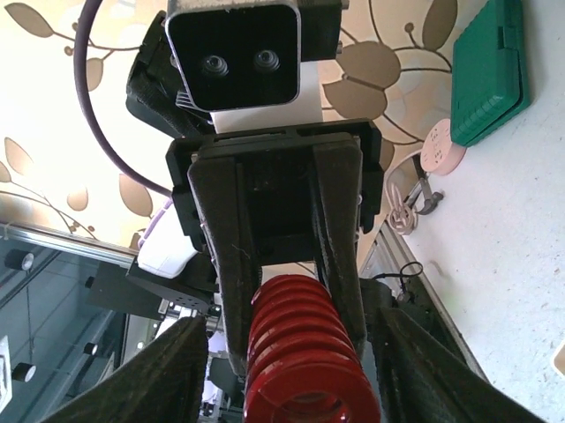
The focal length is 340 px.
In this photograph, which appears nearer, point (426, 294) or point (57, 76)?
point (426, 294)

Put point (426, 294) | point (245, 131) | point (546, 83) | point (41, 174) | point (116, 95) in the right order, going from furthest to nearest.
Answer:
point (41, 174) → point (116, 95) → point (426, 294) → point (546, 83) → point (245, 131)

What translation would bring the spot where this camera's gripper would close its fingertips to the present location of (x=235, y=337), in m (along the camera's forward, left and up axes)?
(0.012, 0.015, -0.007)

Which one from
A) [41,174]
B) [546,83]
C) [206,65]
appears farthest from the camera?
[41,174]

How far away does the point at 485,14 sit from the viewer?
548 mm

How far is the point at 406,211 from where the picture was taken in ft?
2.312

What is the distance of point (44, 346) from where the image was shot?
3.832m

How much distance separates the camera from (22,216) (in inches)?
31.97

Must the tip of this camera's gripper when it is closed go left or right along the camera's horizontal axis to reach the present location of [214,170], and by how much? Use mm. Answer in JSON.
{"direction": "left", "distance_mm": 26}

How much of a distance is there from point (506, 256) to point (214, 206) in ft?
1.442

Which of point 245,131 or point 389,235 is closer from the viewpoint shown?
point 245,131

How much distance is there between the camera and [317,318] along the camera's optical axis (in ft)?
0.299

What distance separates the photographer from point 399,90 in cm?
68.0

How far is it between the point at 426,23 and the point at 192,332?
2.343ft

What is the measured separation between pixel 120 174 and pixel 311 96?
0.690 metres

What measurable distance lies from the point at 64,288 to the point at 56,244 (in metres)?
3.892

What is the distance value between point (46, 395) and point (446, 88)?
4.844 m

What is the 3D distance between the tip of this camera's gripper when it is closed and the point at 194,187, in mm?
64

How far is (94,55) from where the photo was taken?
63.3 cm

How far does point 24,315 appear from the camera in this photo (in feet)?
11.583

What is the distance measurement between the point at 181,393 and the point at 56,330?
4.896 metres

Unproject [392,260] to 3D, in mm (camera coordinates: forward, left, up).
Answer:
(741, -243, -109)

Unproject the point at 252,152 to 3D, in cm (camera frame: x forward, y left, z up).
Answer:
(14.0, 1.1, 2.3)

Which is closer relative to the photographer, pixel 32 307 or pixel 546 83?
pixel 546 83

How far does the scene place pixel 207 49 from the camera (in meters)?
0.107

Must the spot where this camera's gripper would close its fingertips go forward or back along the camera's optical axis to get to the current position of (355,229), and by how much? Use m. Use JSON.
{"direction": "forward", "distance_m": 0.032}

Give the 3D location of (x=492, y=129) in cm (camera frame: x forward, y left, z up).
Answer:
(51.5, -32.2, 12.2)
